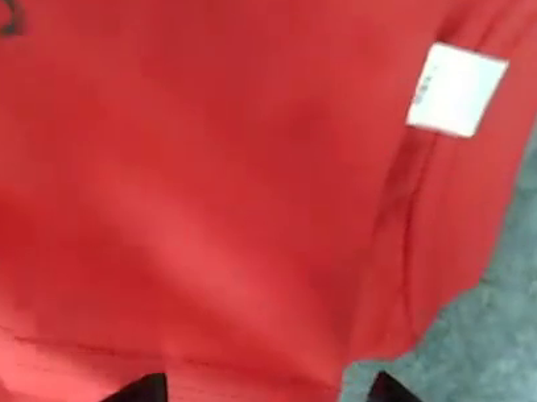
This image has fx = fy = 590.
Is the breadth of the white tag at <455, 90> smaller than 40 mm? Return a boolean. True
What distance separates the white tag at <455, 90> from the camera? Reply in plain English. I'd say 123 mm.
